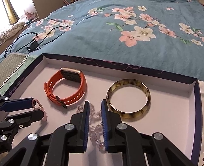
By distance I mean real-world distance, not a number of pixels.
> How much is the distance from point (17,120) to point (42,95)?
~80 mm
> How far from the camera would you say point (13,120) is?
~106 mm
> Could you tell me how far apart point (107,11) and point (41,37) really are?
~437 mm
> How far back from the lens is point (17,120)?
~116 mm
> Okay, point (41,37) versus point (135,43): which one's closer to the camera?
point (135,43)
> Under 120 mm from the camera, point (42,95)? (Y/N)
N
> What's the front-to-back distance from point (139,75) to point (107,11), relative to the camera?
~380 mm
